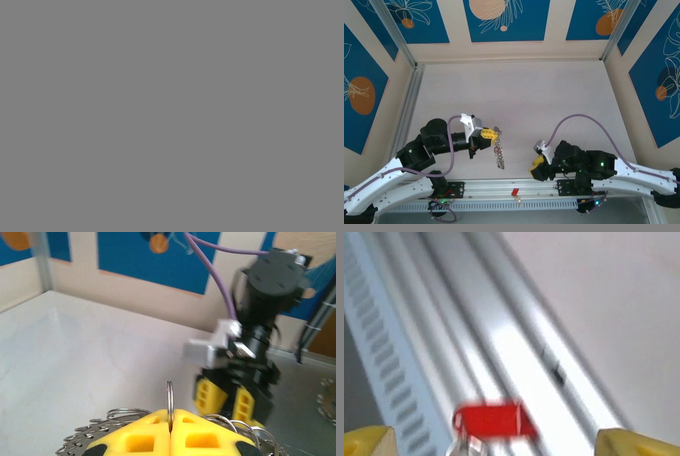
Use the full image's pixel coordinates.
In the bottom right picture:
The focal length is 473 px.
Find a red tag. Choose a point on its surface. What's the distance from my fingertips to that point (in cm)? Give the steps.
Where the fingertips would meet: at (496, 449), depth ≈ 9.4 cm
Red tag: at (492, 421), depth ≈ 26.2 cm
Ahead = object depth - fingertip depth = 26.2 - 9.4 = 16.8 cm
Right of the fingertips ≈ 0.0 cm
Down from the fingertips ≈ 4.5 cm
Distance = √(ahead² + right² + down²) = √(16.8² + 0.0² + 4.5²) = 17.4 cm
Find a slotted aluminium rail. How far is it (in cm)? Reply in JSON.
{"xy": [456, 293], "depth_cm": 31.0}
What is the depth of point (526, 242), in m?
0.297
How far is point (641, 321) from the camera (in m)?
0.248
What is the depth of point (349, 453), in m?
0.079
